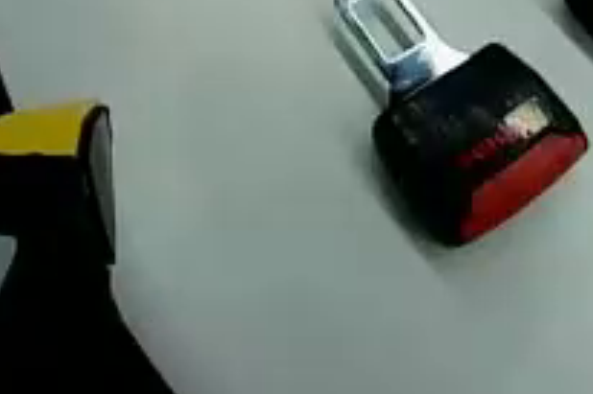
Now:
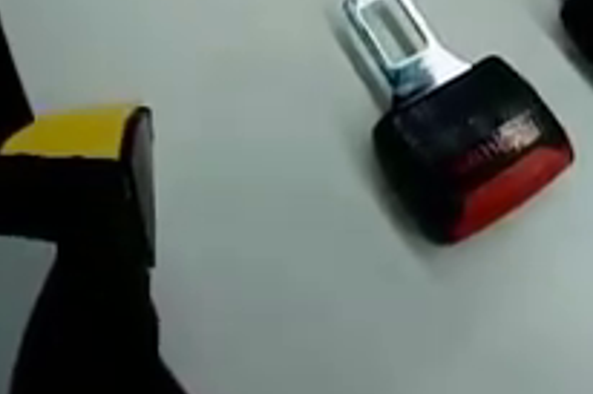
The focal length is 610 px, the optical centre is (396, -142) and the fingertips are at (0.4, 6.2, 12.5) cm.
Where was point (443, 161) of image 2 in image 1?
[447, 157]
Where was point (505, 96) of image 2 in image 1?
[509, 84]
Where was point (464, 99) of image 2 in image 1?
[466, 90]
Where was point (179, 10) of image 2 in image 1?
[168, 14]
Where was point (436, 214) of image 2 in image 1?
[442, 213]
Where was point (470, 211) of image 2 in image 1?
[479, 208]
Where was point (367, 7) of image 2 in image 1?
[359, 2]
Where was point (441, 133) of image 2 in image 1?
[443, 127]
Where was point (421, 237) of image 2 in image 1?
[428, 238]
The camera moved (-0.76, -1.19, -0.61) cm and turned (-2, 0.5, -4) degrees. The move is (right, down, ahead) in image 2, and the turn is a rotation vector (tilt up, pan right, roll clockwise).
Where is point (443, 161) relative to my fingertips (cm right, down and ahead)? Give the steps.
Same point in image 1: (447, 157)
Lens distortion: too large to triangulate
Depth ≈ 16.4 cm
Right of the camera ≈ 1.4 cm
Down from the camera ≈ 9.0 cm
Offset = (right, down, depth) - fingertips = (1.4, 9.0, 16.4) - (0.4, 6.2, 12.5) = (1.0, 2.8, 3.9) cm
Between the fingers? no
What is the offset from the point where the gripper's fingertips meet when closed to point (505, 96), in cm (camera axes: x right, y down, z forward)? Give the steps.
Same point in image 1: (509, 84)
Lens distortion: too large to triangulate
Depth ≈ 17.9 cm
Right of the camera ≈ 3.4 cm
Down from the camera ≈ 7.5 cm
Offset = (right, down, depth) - fingertips = (3.4, 7.5, 17.9) - (0.4, 6.2, 12.5) = (3.0, 1.3, 5.4) cm
Between the fingers? no
